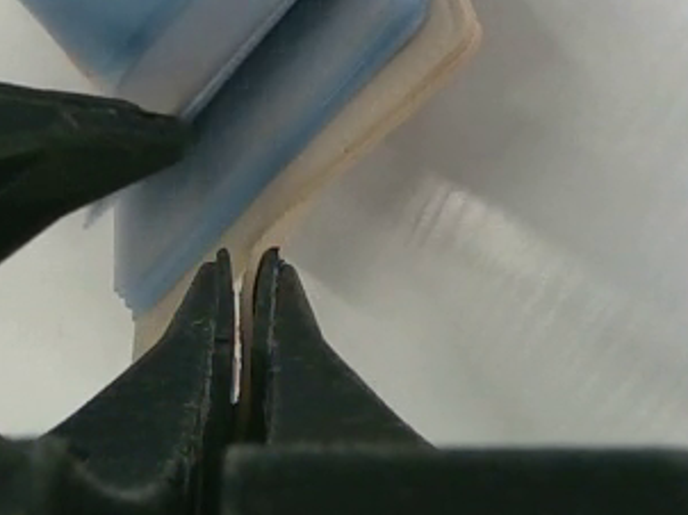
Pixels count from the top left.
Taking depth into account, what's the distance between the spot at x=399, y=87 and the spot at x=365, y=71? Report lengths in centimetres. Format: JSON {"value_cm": 0.7}
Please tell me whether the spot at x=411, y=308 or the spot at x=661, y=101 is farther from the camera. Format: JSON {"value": "spot at x=411, y=308"}
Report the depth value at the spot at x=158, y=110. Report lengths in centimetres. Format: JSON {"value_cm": 19.3}
